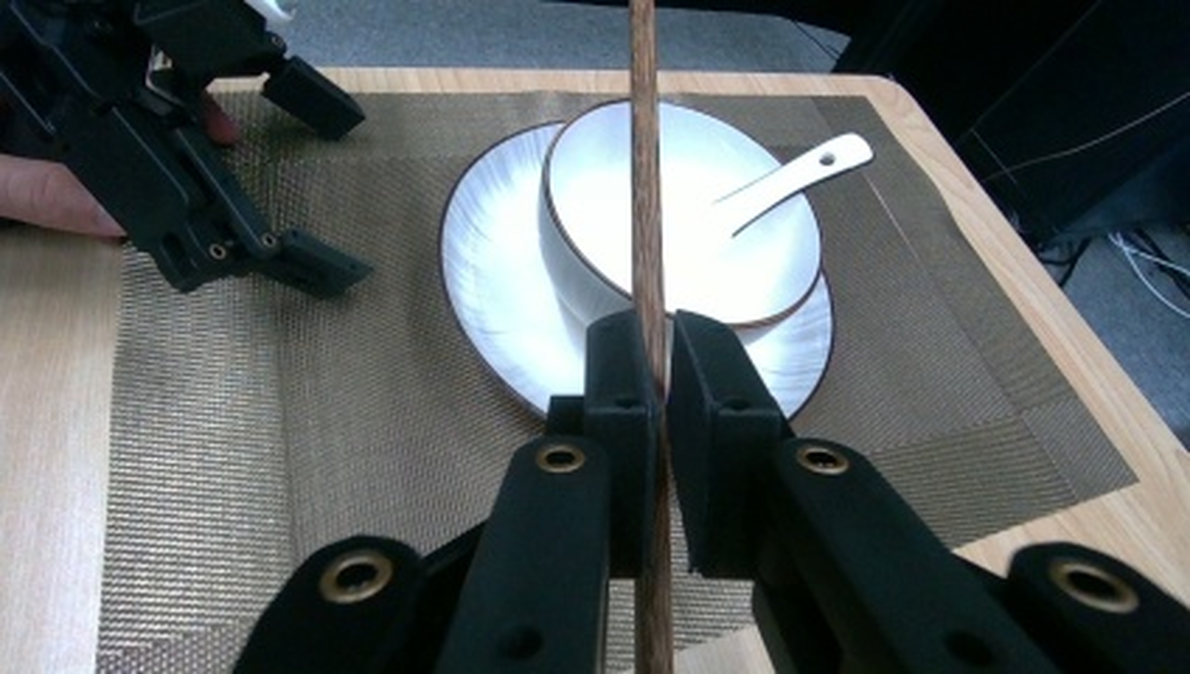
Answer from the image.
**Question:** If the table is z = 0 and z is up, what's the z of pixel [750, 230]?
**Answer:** 5.9 centimeters.

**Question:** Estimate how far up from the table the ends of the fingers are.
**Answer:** 14.0 centimeters.

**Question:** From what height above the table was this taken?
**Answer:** 23.4 centimeters.

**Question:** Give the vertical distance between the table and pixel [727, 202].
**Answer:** 6.1 centimeters.

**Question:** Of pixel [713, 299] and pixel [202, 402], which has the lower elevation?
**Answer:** Pixel [202, 402].

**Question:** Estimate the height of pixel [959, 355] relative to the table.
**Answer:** 0.0 centimeters.

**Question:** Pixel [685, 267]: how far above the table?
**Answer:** 4.7 centimeters.

